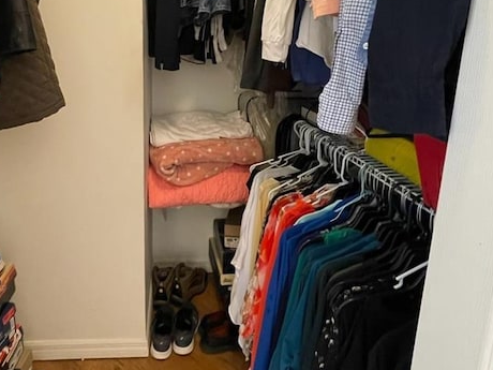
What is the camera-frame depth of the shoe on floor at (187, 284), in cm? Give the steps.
Opposite edges: (184, 263), (184, 304)
Real size across the view: about 21.0 cm
Size in pixels = 304 - 263 = 41 px
Focal length: about 440 px
Distance = focal length * real size / size in pixels = 440 * 21.0 / 41 = 225.4 cm
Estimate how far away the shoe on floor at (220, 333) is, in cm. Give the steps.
Opposite edges: (218, 311), (218, 354)
Real size across the view: about 18.3 cm
Size in pixels = 354 - 311 = 43 px
Distance = focal length * real size / size in pixels = 440 * 18.3 / 43 = 187.3 cm
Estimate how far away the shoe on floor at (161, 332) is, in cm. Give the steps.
Opposite edges: (162, 305), (161, 360)
Real size across the view: about 23.8 cm
Size in pixels = sqrt((162 - 161)^2 + (360 - 305)^2) = 55 px
Distance = focal length * real size / size in pixels = 440 * 23.8 / 55 = 190.4 cm
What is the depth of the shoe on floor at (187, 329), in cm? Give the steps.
Opposite edges: (188, 303), (182, 356)
Real size across the view: about 22.8 cm
Size in pixels = sqrt((188 - 182)^2 + (356 - 303)^2) = 53 px
Distance = focal length * real size / size in pixels = 440 * 22.8 / 53 = 189.3 cm
